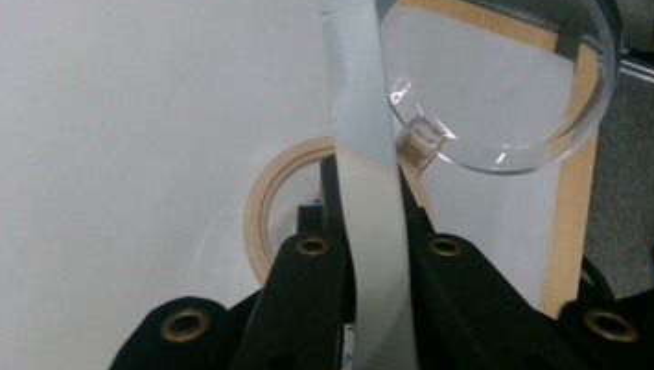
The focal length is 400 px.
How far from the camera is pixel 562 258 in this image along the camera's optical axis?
0.279 metres

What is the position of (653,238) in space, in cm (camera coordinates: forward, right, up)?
(102.5, 85.1, -14.0)

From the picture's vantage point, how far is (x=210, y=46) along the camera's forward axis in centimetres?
29.5

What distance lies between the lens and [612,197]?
1048 millimetres

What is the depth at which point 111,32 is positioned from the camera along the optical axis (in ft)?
0.955

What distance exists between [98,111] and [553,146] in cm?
27.0

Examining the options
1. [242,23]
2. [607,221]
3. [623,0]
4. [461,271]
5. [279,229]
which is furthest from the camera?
[623,0]

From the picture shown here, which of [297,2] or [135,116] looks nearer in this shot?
[135,116]

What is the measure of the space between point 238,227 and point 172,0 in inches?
7.26

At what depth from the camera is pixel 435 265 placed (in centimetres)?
7.2

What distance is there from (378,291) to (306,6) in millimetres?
291

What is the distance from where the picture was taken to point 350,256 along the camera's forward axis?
0.080m

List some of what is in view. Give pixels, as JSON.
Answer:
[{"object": "pale strip", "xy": [365, 113]}]

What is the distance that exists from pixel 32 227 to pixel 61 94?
0.092 m

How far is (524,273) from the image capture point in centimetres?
26.6

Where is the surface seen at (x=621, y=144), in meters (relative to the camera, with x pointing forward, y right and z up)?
(1.105, 0.823, 0.113)

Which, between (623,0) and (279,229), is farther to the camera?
(623,0)

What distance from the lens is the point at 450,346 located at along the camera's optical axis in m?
0.060
